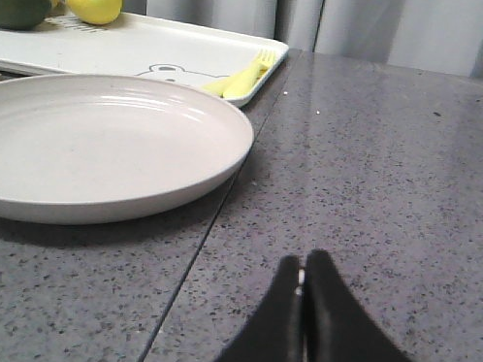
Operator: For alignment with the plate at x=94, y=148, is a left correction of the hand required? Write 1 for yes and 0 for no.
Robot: 1
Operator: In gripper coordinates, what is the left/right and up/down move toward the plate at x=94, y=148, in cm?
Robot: 14.2cm to the left, then 3.6cm down
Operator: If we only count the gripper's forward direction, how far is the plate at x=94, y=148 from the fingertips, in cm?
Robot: about 21.0cm
